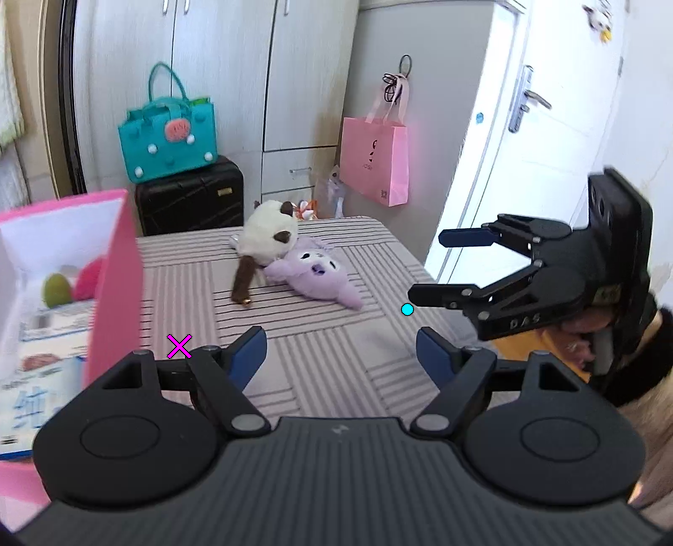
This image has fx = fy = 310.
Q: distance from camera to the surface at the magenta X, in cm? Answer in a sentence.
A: The estimated depth of the surface at the magenta X from the camera is 26.5 cm.
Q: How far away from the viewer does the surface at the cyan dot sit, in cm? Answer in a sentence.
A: The depth at the surface at the cyan dot is 36.0 cm.
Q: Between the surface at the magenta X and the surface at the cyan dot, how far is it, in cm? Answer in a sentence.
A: The Euclidean distance from the surface at the cyan dot to the surface at the magenta X measures 25.3 cm.
